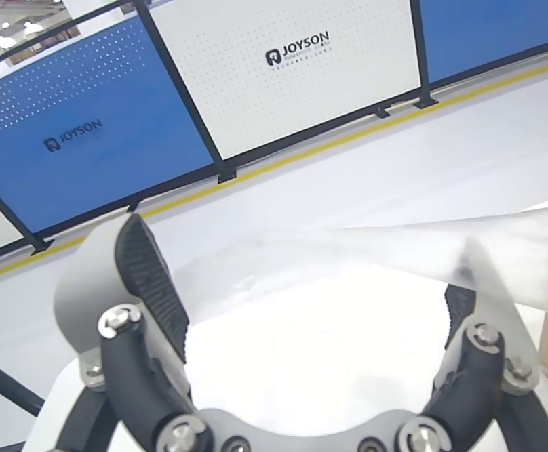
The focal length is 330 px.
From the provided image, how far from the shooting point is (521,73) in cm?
199.2

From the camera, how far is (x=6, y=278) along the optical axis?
228.0 cm

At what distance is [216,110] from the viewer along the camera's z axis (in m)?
2.073

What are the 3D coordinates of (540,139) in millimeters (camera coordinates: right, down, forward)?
(1235, -405, 1365)

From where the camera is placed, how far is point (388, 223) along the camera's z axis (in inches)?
51.98

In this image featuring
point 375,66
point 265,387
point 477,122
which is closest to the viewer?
point 265,387

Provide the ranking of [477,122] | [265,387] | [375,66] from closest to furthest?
1. [265,387]
2. [477,122]
3. [375,66]

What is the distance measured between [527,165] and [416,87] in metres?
1.062

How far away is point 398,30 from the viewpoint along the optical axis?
6.176ft

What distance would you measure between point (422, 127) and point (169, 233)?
1637 mm

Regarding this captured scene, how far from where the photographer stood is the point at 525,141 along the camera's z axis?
1.398 meters

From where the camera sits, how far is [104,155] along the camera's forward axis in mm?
2164

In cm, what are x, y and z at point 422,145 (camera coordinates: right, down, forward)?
(81.4, -44.5, 171.5)

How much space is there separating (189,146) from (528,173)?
1.891 m

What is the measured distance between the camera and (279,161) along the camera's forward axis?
2.211 m

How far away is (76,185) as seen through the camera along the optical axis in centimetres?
225.6

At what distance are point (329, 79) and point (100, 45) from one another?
1.327 metres

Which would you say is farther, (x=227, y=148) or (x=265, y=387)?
(x=227, y=148)

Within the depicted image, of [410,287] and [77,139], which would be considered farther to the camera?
[77,139]

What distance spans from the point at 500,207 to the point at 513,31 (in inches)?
62.51

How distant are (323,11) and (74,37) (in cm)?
141.7

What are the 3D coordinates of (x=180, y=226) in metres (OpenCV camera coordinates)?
(-0.559, -0.001, 1.993)
